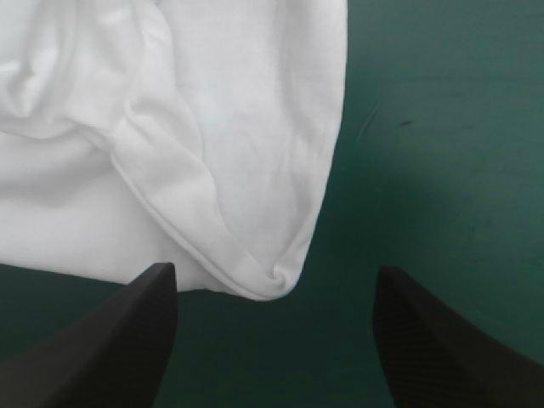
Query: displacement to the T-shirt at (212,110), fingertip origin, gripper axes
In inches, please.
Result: 0.9 inches to the left / 1.8 inches up / 1.8 inches forward.
